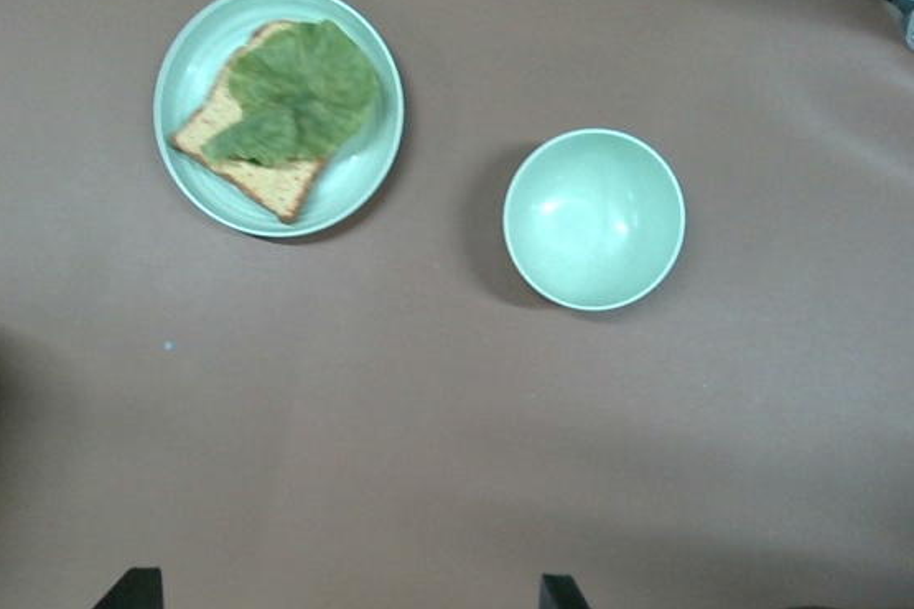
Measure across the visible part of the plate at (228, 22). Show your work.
True size ≈ 20.0 cm
Opposite edges: (153, 110), (402, 110)
Size in the image = 402 - 153 = 249 px
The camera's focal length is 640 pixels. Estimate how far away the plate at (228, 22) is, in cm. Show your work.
Distance = focal length * true size / size in the image = 640 * 20.0 / 249 = 51.4 cm
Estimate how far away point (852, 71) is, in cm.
51.5
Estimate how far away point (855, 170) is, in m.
0.519
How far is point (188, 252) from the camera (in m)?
0.538
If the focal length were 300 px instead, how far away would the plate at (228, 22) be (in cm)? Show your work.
Distance = focal length * true size / size in the image = 300 * 20.0 / 249 = 24.1 cm
